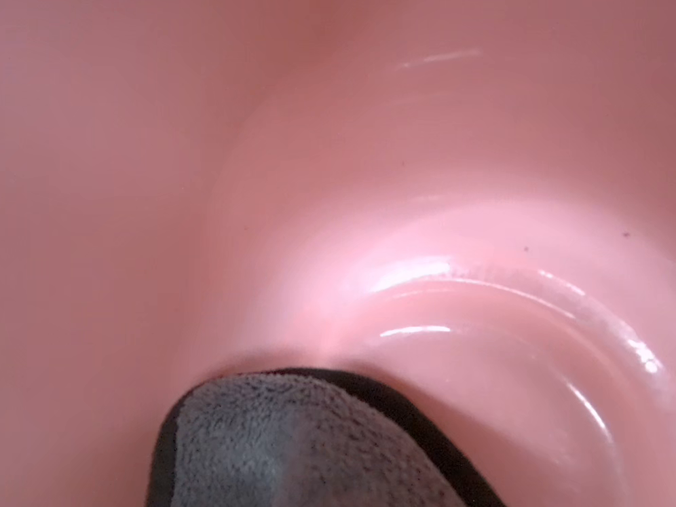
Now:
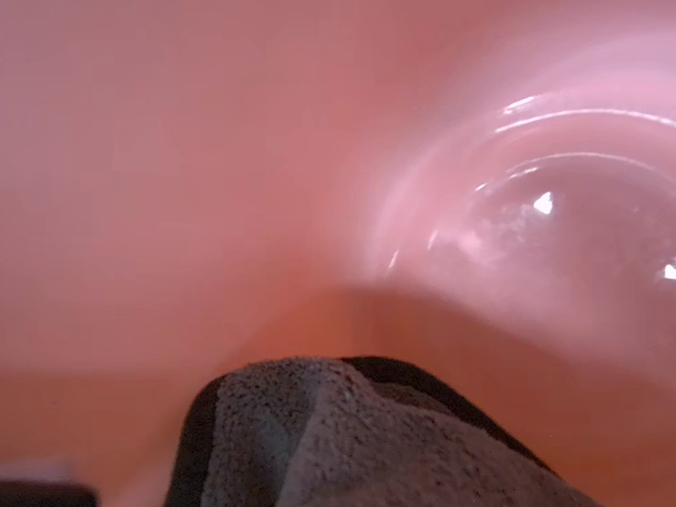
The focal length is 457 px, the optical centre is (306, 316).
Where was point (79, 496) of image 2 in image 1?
moved
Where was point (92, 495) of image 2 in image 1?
moved
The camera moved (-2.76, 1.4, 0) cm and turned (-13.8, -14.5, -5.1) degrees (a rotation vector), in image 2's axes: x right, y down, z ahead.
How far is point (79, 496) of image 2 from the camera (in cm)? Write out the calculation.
In image 1: it moved, so can't triangulate
Depth by eye: about 9.0 cm
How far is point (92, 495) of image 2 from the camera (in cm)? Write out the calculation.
In image 1: it moved, so can't triangulate
Depth by eye: about 9.4 cm
